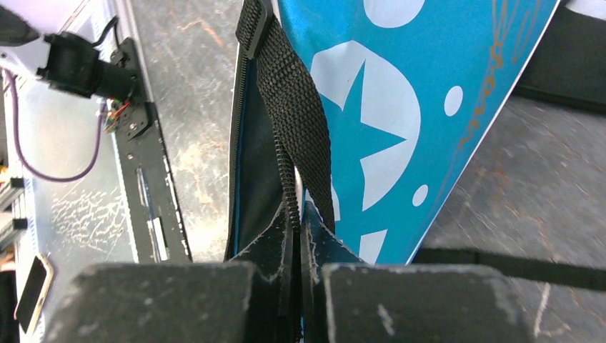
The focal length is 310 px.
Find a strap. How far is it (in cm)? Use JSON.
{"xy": [284, 82], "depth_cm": 10.7}
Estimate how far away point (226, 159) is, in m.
0.441
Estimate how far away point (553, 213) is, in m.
0.255
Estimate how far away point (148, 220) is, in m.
0.511
